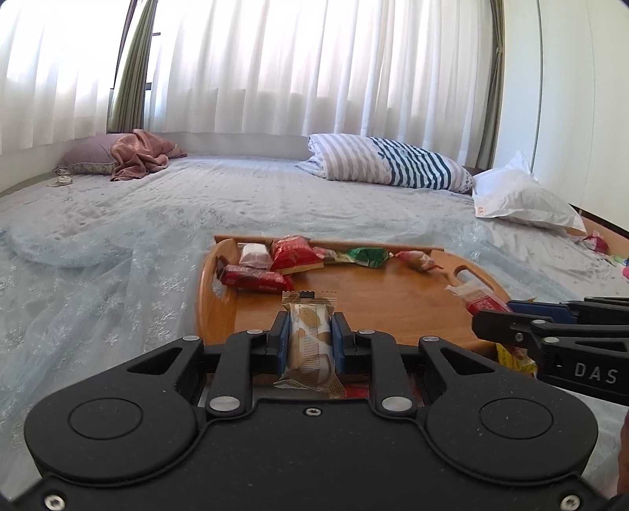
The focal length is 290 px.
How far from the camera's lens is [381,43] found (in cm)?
142.4

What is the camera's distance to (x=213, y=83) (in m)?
1.410

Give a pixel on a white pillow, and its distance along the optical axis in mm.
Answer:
(519, 197), 907 mm

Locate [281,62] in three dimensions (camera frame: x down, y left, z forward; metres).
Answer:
(-1.064, 0.180, 1.420)

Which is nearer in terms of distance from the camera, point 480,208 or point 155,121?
point 480,208

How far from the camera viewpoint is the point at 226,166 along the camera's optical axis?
1210 millimetres

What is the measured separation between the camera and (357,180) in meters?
1.236

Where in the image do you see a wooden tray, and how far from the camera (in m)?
(385, 299), 0.335 m

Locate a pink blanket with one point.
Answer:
[142, 153]

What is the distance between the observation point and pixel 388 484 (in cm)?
3.7

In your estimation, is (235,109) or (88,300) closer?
(88,300)

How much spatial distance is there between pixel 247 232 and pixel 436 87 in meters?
1.737

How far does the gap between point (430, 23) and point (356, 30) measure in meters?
0.544

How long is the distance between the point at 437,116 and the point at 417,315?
5.816 ft

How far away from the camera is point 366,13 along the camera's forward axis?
1331 mm

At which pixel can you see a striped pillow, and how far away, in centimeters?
(385, 161), 127.6 centimeters

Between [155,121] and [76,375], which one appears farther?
[155,121]

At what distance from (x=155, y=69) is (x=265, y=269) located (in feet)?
5.355

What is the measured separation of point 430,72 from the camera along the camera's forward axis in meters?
1.531

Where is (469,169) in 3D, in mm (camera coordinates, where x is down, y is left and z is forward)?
(-557, -1089, 1791)

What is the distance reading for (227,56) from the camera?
4.426ft
